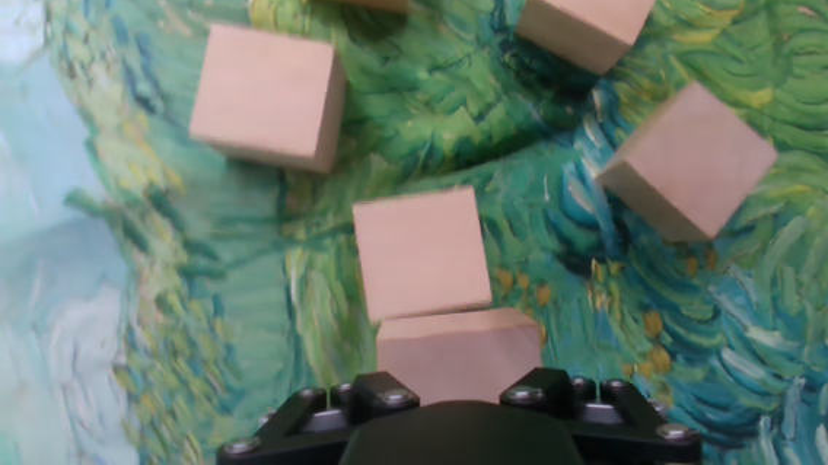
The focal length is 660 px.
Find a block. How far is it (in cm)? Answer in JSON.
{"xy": [688, 166], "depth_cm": 33.1}
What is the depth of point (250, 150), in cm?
32.8
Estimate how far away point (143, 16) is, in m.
0.375
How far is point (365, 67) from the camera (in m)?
0.381
